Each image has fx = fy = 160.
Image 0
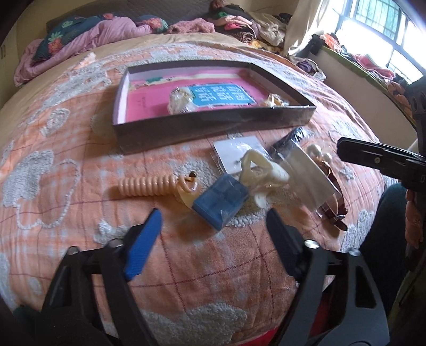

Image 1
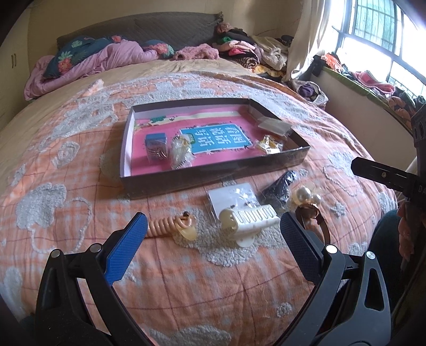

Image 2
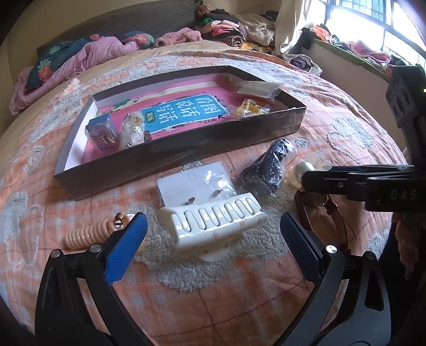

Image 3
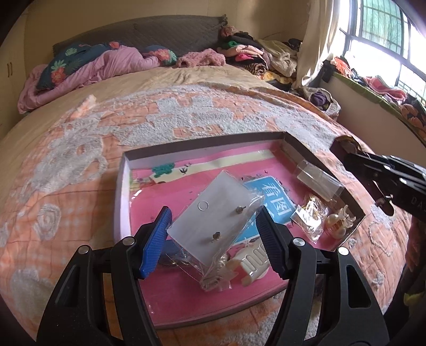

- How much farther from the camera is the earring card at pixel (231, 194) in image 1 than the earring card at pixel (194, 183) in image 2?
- 6.7 centimetres
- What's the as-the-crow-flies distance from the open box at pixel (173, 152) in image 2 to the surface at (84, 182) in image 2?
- roughly 9.2 centimetres
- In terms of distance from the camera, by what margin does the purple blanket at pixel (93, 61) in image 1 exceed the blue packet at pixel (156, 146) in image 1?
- roughly 63.9 centimetres
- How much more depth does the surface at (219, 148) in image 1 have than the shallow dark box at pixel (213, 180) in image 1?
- roughly 5.9 centimetres
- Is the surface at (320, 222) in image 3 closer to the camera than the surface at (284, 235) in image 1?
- no
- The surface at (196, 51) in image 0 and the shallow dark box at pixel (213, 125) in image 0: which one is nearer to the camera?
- the shallow dark box at pixel (213, 125) in image 0
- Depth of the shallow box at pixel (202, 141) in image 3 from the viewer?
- roughly 26.0 centimetres
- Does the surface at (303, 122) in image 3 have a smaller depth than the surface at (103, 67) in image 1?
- yes
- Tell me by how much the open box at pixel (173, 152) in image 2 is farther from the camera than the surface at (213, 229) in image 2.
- roughly 5.5 centimetres
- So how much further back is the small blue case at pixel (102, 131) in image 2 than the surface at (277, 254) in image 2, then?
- roughly 3.7 centimetres
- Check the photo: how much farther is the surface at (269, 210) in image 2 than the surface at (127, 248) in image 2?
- roughly 6.2 centimetres
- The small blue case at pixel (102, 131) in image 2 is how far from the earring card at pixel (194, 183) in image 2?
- roughly 11.9 centimetres
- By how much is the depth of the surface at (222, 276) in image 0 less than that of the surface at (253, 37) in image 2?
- 110.9 centimetres
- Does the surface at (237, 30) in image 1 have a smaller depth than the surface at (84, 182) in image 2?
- no
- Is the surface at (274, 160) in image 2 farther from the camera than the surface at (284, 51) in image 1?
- no
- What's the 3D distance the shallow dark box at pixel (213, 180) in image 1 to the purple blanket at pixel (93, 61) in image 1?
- roughly 147.9 centimetres
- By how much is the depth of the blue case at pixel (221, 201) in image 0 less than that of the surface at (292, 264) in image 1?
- 2.6 centimetres
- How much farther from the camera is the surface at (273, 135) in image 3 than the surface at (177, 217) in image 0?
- 16.1 centimetres
